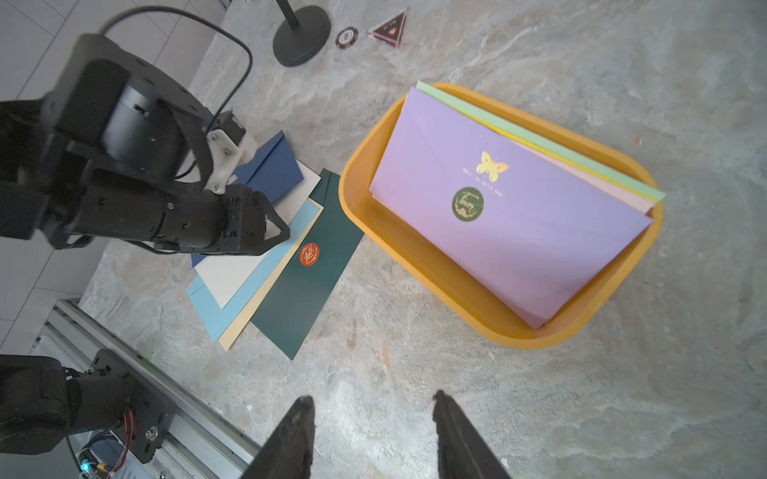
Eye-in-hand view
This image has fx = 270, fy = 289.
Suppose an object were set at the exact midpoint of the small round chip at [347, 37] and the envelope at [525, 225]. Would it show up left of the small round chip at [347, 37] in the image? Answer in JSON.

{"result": "no"}

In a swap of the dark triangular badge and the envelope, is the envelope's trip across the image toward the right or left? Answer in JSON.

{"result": "left"}

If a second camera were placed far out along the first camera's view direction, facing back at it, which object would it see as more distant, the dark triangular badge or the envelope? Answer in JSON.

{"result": "the envelope"}

